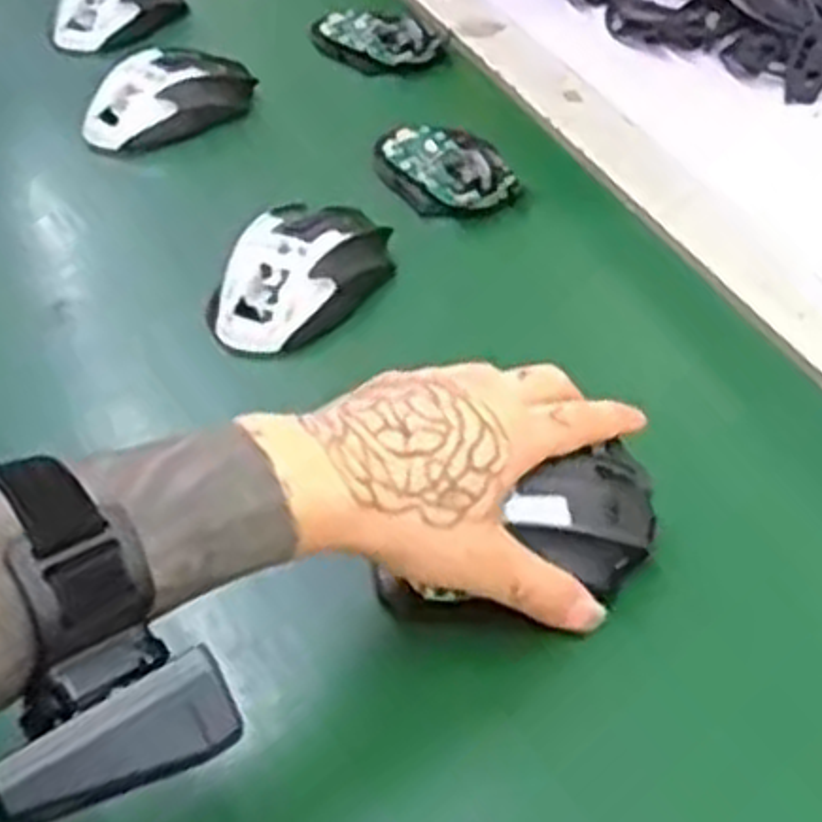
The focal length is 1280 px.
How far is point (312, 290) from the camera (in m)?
0.662
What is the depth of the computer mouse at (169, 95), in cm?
84.3
